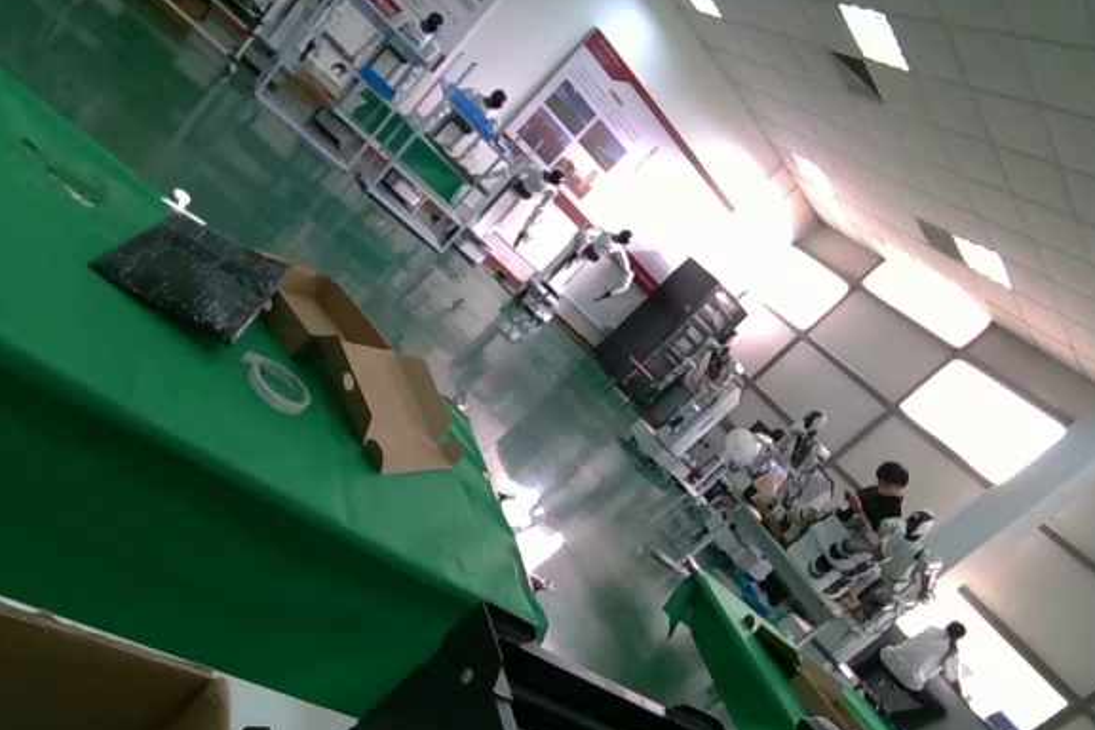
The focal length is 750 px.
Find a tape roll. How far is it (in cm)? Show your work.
Location: (274, 383)
Endpoints: (244, 354), (302, 411)
Size in the image = √((302 − 244)² + (411 − 354)²) = 81 px
Physical size ≈ 10.5 cm
Distance = focal length × physical size / size in the image = 750 × 10.5 / 81 = 97.2 cm
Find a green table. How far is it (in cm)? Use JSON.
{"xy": [94, 457], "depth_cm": 71.7}
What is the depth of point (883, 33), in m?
5.34
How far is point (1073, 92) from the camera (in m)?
4.32
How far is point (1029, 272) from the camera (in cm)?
640.1
